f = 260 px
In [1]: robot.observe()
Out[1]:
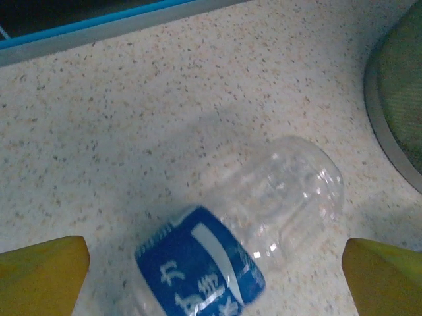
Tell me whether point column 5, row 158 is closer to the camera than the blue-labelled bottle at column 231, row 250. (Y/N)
N.
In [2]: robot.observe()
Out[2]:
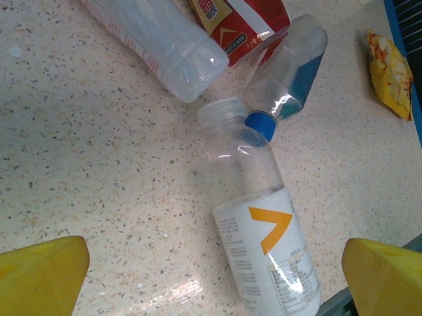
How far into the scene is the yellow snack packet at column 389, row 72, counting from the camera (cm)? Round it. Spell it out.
Forty-three centimetres.
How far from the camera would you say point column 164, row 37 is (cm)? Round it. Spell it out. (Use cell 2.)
Eighteen centimetres.
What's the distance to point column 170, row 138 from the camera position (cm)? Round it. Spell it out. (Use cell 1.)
Twenty centimetres.
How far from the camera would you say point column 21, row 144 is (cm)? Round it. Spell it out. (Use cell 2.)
Seventeen centimetres.
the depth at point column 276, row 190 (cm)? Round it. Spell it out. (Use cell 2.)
Twenty centimetres.
